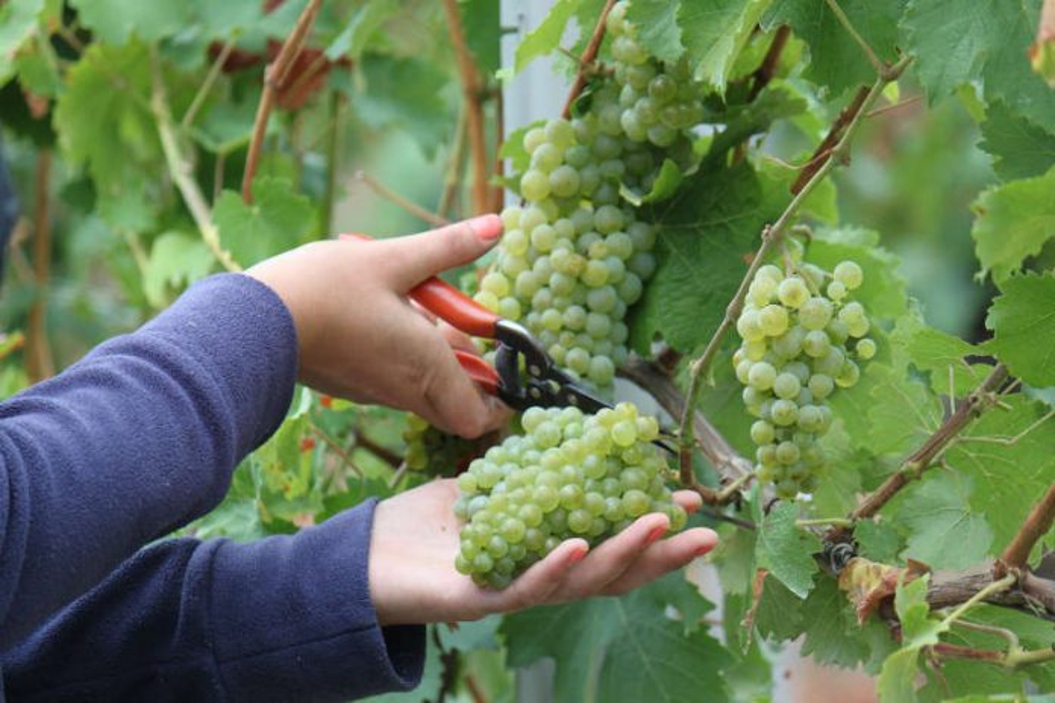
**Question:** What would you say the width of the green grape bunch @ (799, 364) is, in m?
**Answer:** 0.059 m

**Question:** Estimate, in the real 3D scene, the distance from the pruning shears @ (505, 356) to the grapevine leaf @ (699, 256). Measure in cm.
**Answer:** 11.7 cm

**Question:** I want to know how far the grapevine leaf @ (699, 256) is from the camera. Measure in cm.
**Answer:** 123.3 cm

